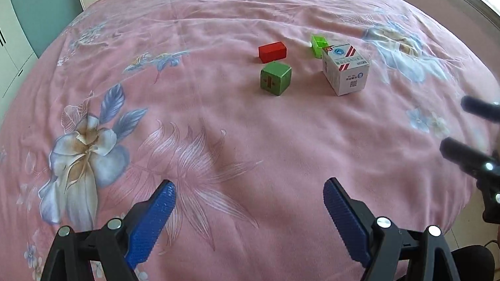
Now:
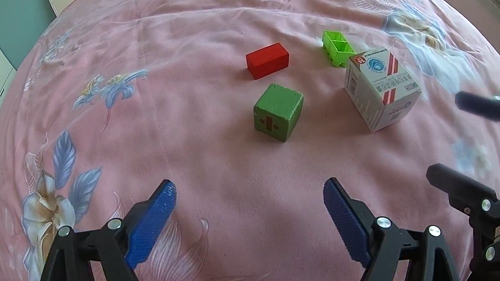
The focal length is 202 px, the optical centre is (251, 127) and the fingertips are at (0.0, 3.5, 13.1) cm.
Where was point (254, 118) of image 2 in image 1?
[260, 79]
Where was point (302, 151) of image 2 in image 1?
[289, 100]
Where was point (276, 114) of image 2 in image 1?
[273, 74]
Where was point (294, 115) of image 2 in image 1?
[285, 76]
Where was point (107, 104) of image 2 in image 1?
[158, 68]
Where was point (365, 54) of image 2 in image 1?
[333, 46]
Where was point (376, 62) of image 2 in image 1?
[339, 50]
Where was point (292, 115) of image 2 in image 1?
[283, 75]
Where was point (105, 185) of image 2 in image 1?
[150, 116]
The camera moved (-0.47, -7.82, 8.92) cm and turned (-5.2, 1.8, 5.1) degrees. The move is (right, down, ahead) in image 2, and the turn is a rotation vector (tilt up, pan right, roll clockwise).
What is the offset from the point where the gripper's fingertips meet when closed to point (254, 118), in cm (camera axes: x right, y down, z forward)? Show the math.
Same point in image 1: (260, 79)
Lens distortion: small
With the camera's turn undone = (260, 79) rotated by (5.2, -1.8, -5.1) degrees = (249, 59)
Parallax in y = 59 - 118 = -59 px
Pixels from centre = 59 - 127 = -68 px
Depth = (focal length * move down - pixels from centre * move ahead) / parallax = (202 * (-7.82) - (-68) * 8.92) / (-59) = (-1579.64 - (-606.56)) / (-59) = -973.08 / (-59) = 16.5 cm
Right of the camera = (x - centre x) * depth / focal length = (254 - 251) * 16.5 / 202 = 0.2 cm
Down from the camera = (y - centre y) * depth / focal length = (118 - 127) * 16.5 / 202 = -0.7 cm
Offset = (right, down, depth) - fingertips = (0.2, -0.7, 16.5) - (0.0, 3.5, 13.1) = (0.2, -4.2, 3.4) cm
Between the fingers? no
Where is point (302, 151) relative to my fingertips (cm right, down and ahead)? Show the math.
Same point in image 1: (289, 100)
Lens distortion: small
With the camera's turn undone = (289, 100) rotated by (5.2, -1.8, -5.1) degrees = (280, 78)
Parallax in y = 78 - 151 = -73 px
Pixels from centre = 78 - 127 = -49 px
Depth = (focal length * move down - pixels from centre * move ahead) / parallax = (202 * (-7.82) - (-49) * 8.92) / (-73) = (-1579.64 - (-437.08)) / (-73) = -1142.56 / (-73) = 15.7 cm
Right of the camera = (x - centre x) * depth / focal length = (302 - 251) * 15.7 / 202 = 4.0 cm
Down from the camera = (y - centre y) * depth / focal length = (151 - 127) * 15.7 / 202 = 1.9 cm
Offset = (right, down, depth) - fingertips = (4.0, 1.9, 15.7) - (0.0, 3.5, 13.1) = (4.0, -1.6, 2.6) cm
Between the fingers? no
